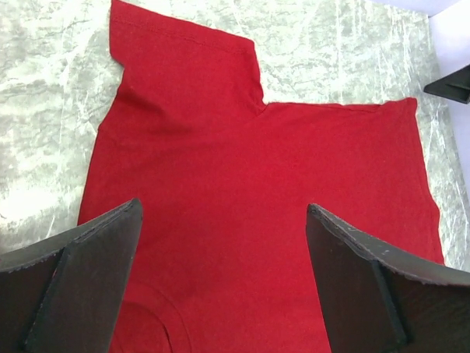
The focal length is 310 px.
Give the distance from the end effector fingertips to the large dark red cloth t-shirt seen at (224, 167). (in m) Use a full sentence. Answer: Measured from the fingertips, the large dark red cloth t-shirt is 0.217 m away.
